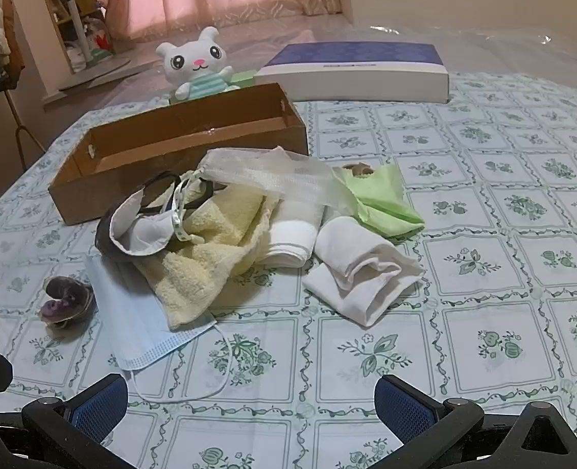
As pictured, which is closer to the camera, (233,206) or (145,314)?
(145,314)

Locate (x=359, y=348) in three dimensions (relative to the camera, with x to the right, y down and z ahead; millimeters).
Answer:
(54, 83, 271)

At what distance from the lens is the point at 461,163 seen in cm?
45.4

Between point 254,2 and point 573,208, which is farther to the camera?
point 254,2

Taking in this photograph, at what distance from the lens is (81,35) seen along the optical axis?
148.3cm

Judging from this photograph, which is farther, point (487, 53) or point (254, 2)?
point (254, 2)

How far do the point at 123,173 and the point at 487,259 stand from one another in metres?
0.412

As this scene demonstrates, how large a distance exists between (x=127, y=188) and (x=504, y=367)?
1.453 feet

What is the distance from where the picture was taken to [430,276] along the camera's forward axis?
315 millimetres

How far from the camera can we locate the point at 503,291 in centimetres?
28.9

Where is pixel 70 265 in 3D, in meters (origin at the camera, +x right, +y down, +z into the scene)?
(-0.254, 0.031, 0.395)

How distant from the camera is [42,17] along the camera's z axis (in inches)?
55.96

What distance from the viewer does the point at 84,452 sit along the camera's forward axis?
5.7cm

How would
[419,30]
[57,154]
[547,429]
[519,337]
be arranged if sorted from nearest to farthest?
[547,429]
[519,337]
[57,154]
[419,30]

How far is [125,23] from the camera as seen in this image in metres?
1.965

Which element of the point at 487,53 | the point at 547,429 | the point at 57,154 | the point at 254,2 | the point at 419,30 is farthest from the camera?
the point at 254,2

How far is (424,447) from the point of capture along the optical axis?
0.065m

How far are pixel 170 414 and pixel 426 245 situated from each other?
26.9 centimetres

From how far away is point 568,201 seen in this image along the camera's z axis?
1.227ft

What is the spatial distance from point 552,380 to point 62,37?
229.9 centimetres

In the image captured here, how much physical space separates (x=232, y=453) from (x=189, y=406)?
0.051 m

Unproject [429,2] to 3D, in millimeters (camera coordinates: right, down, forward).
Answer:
(570, -928, 1233)

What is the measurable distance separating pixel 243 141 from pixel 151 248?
182mm
